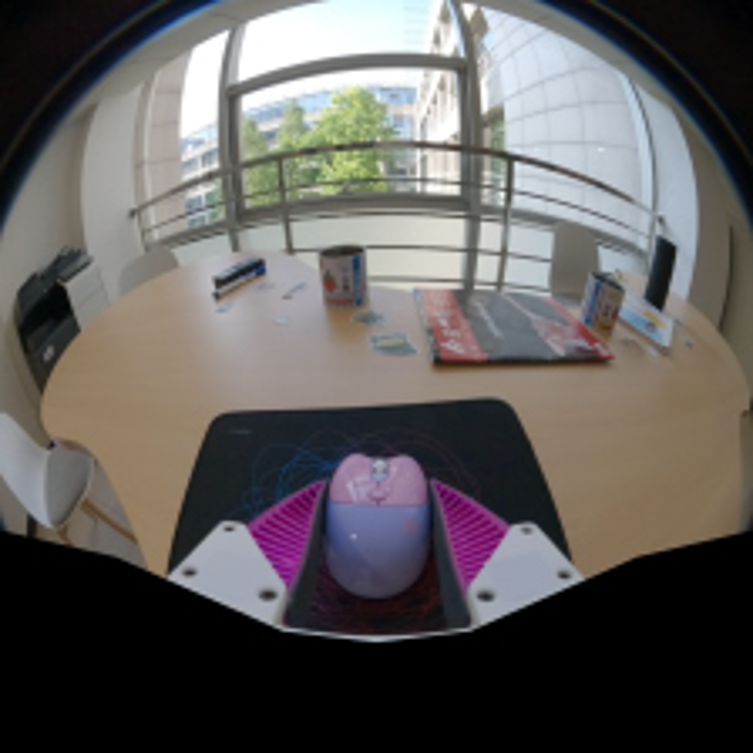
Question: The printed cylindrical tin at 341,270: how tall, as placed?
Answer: around 82 mm

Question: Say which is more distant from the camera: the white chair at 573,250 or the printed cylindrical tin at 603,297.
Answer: the white chair

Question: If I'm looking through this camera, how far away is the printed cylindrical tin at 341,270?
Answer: around 407 mm

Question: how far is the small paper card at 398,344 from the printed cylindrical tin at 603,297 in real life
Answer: around 349 mm

